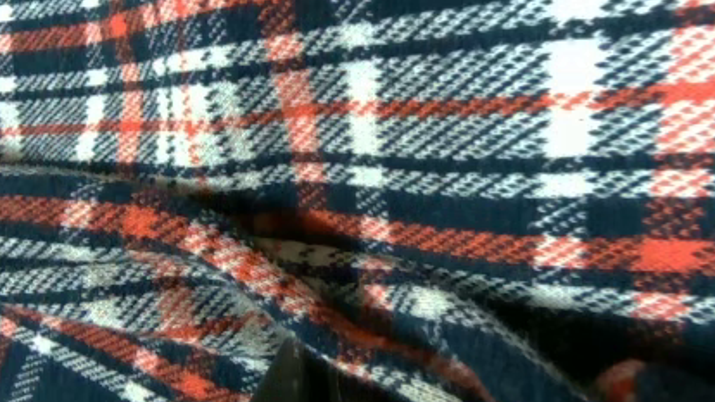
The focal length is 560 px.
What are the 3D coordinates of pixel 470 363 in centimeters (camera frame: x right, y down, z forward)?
(1.5, 2.1, 7.6)

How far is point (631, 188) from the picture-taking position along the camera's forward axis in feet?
0.217

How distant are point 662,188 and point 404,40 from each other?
0.114 feet

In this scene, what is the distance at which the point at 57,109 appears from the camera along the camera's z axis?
0.112 m

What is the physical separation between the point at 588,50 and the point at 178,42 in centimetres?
6.1

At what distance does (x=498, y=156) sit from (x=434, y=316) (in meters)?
0.024

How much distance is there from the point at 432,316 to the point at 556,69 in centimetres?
3.7

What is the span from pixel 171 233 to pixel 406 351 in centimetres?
4.2

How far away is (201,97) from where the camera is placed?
0.088 m

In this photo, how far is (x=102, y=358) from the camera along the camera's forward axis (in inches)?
4.45

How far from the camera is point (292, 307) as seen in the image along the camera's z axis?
0.084m

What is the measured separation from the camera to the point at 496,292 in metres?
0.078

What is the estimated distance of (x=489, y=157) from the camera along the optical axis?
7.2 centimetres

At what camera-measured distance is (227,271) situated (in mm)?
89

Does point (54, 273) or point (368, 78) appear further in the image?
point (54, 273)

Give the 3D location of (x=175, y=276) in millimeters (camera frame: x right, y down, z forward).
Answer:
(-33, 14, 101)

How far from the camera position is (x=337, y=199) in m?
0.086

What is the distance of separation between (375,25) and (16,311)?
0.104 metres

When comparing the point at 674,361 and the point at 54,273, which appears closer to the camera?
the point at 674,361

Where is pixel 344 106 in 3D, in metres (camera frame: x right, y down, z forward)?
(-0.002, -0.014, 0.079)

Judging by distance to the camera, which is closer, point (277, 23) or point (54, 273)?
point (277, 23)
